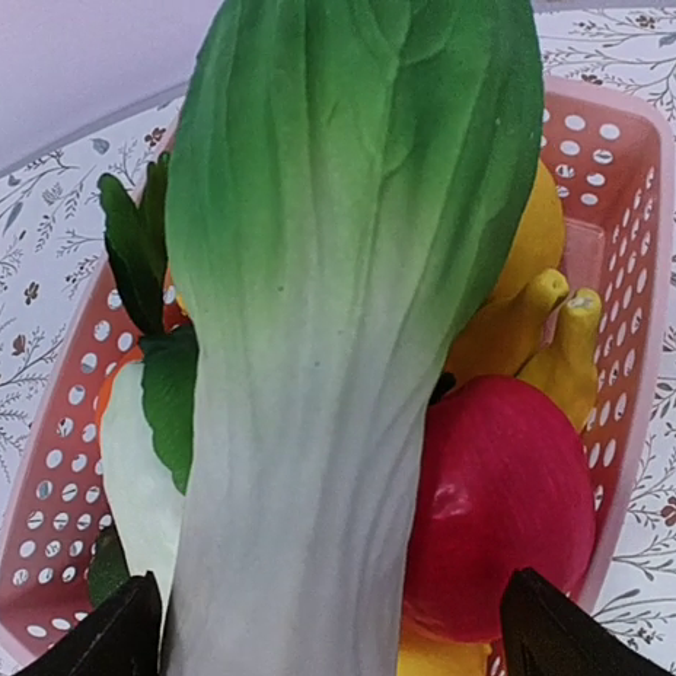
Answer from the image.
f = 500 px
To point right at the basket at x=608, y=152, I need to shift 0.117 m to the right and 0.087 m up.
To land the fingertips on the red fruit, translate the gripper 0.038 m to the right, 0.014 m up and 0.012 m forward.
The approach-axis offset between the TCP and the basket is 0.127 m.
